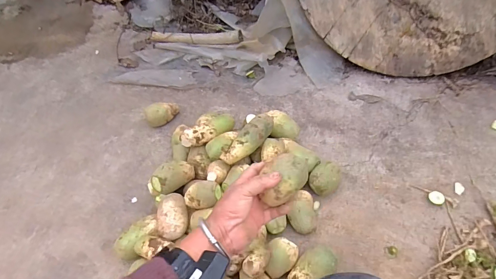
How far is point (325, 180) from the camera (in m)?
0.791
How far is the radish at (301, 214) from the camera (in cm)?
78.0
